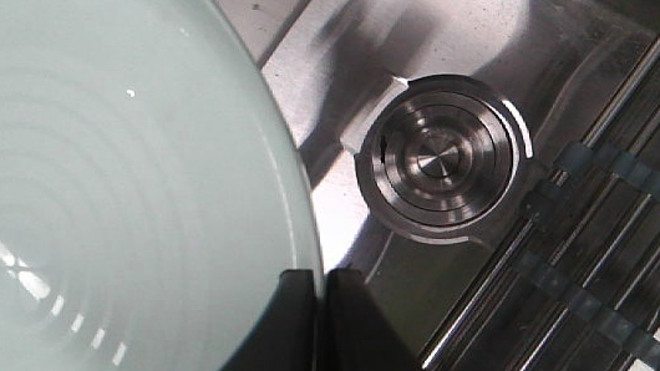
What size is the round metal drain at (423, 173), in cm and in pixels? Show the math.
True size ~ 12.2 cm
Endpoints: (382, 218), (496, 96)
Size in pixels = sqrt((496 - 382)**2 + (218 - 96)**2) = 167 px
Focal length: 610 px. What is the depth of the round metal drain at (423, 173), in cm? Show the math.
Distance from the camera = focal length * true size / size in pixels = 610 * 12.2 / 167 = 44.6 cm
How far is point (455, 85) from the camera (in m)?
0.46
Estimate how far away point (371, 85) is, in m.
0.47
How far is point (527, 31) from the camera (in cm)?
45.9
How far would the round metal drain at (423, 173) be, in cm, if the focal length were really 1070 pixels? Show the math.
Distance from the camera = focal length * true size / size in pixels = 1070 * 12.2 / 167 = 78.2 cm
